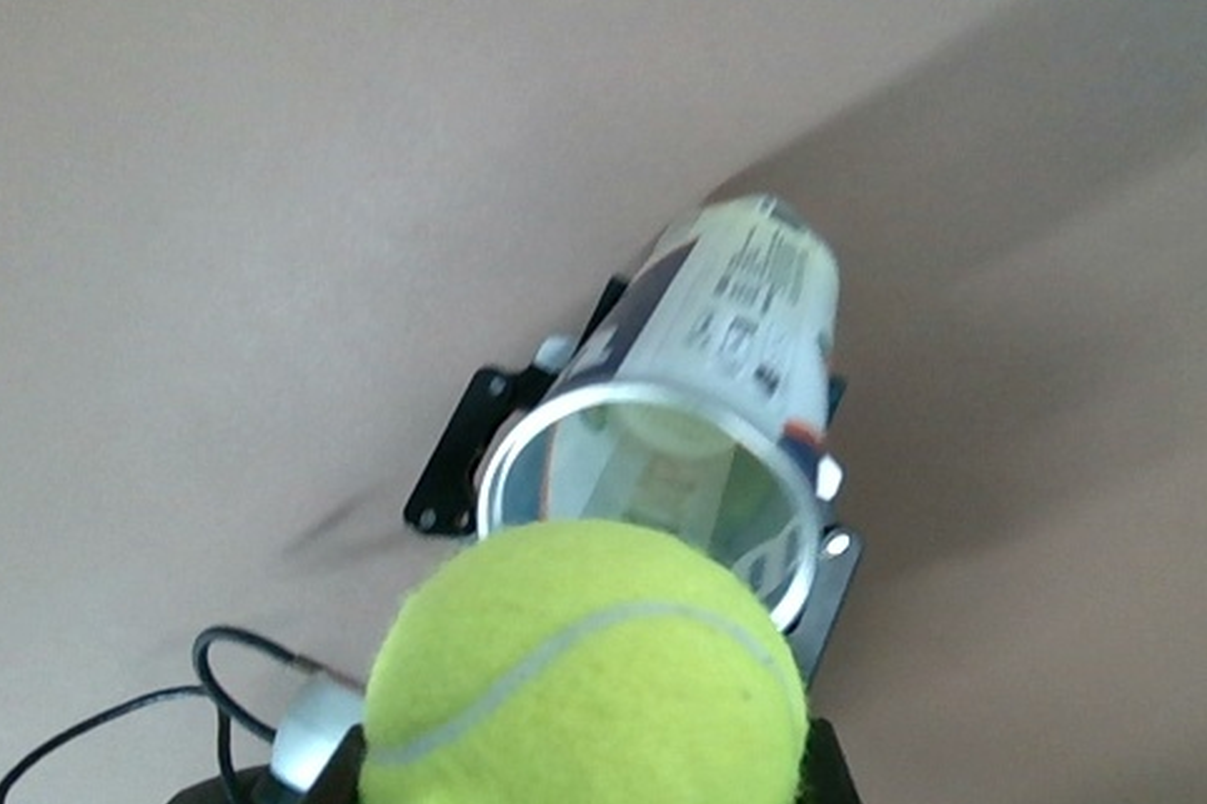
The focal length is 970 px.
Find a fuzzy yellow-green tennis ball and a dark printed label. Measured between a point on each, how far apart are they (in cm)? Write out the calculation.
Fuzzy yellow-green tennis ball: pixel (587, 750), depth ≈ 10.5 cm
Dark printed label: pixel (634, 324), depth ≈ 23.9 cm
Offset across the image ≈ 5.8 cm
Depth offset = 23.9 - 10.5 = 13.4 cm
Straight-line distance = sqrt(offset across the image^2 + depth offset^2) = sqrt(5.8^2 + 13.4^2) = 14.6 cm
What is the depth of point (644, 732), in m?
0.106
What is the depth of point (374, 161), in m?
0.396
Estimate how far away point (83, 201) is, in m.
0.427
